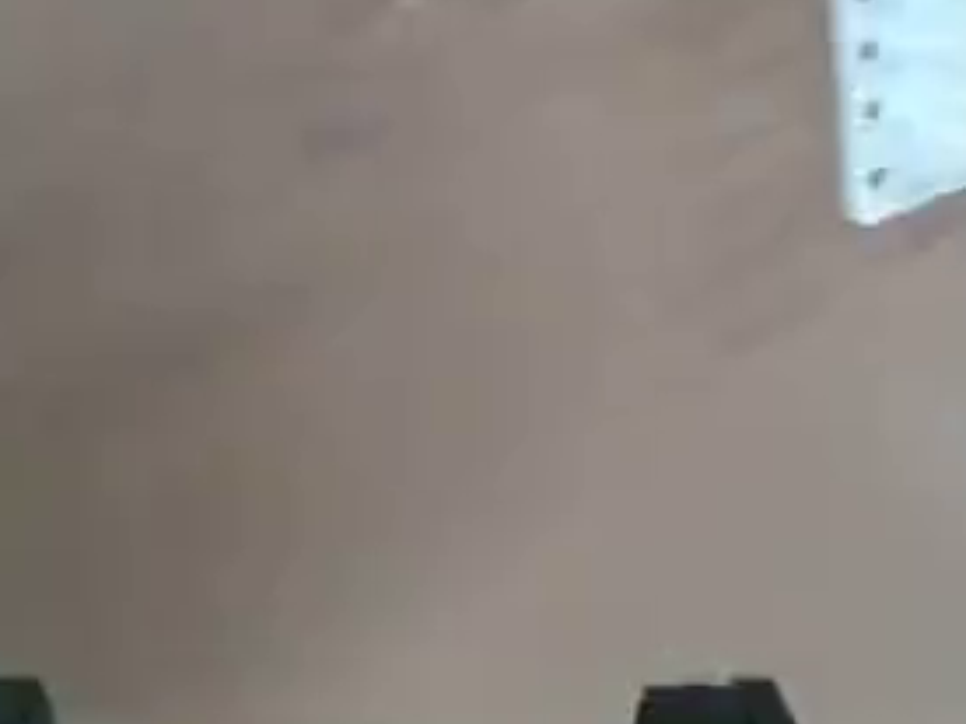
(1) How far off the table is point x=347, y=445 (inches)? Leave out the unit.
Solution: 0.0
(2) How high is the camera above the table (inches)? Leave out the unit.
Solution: 18.1
